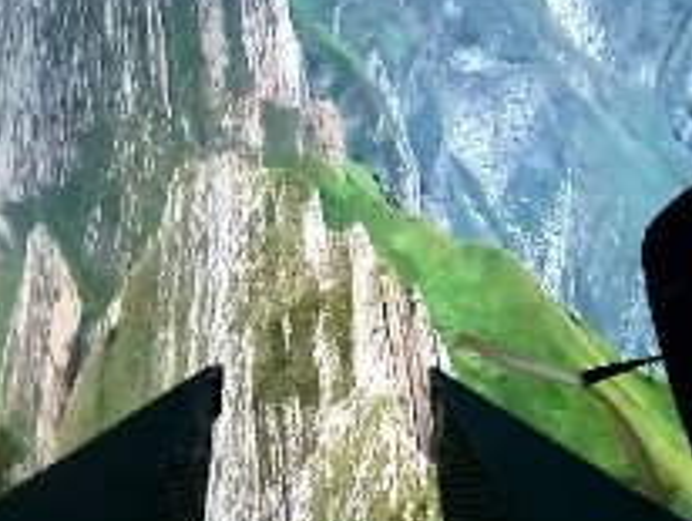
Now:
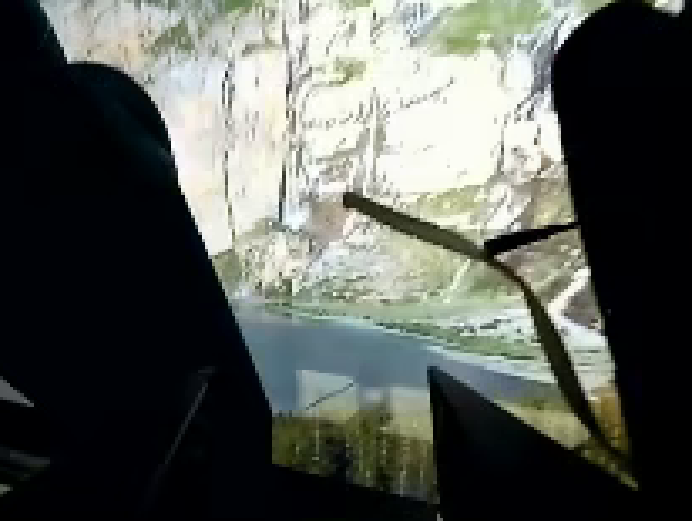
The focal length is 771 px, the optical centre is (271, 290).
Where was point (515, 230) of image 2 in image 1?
[606, 367]
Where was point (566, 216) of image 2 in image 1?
[648, 357]
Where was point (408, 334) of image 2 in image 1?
hidden
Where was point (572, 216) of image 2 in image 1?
[653, 357]
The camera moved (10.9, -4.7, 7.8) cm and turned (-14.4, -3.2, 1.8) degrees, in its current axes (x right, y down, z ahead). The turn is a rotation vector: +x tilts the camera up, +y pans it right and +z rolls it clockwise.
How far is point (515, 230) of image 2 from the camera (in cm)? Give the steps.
In image 1: (606, 367)
Lens distortion: small
Without the rotation = (606, 367) rotated by (14.4, 3.2, -1.8) degrees = (661, 160)
Disparity in x = 661 - 515 = 146 px
Pixels from centre = 661 - 271 = 390 px
Depth = (focal length · move right - pixels from centre · move ahead) / disparity = (771 · 10.9 - 390 · 7.8) / 146 = (8403.9 - 3042) / 146 = 5361.9 / 146 = 36.7 cm
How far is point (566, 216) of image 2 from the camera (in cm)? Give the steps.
In image 1: (648, 357)
Lens distortion: small
Without the rotation = (648, 357) rotated by (14.4, 3.2, -1.8) degrees = (707, 148)
Disparity in x = 707 - 566 = 141 px
Pixels from centre = 707 - 271 = 436 px
Depth = (focal length · move right - pixels from centre · move ahead) / disparity = (771 · 10.9 - 436 · 7.8) / 141 = (8403.9 - 3400.8) / 141 = 5003.1 / 141 = 35.5 cm
